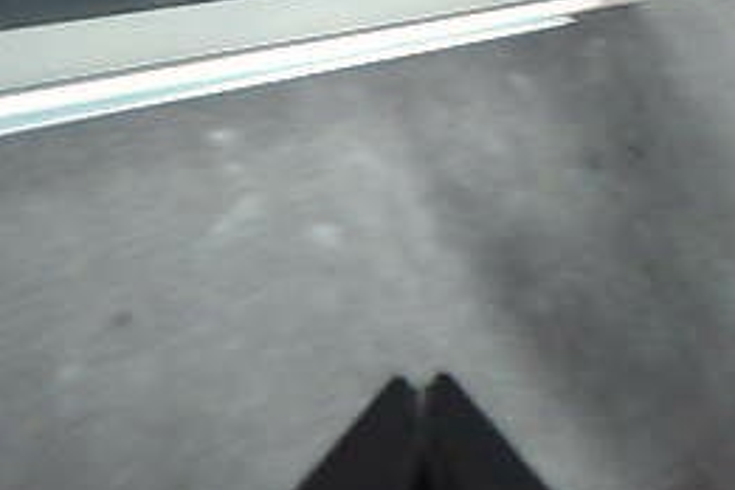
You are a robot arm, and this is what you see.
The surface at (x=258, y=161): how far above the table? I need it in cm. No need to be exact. 0 cm
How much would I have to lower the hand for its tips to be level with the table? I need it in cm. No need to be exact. 23 cm
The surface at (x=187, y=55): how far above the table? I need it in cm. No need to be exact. 4 cm
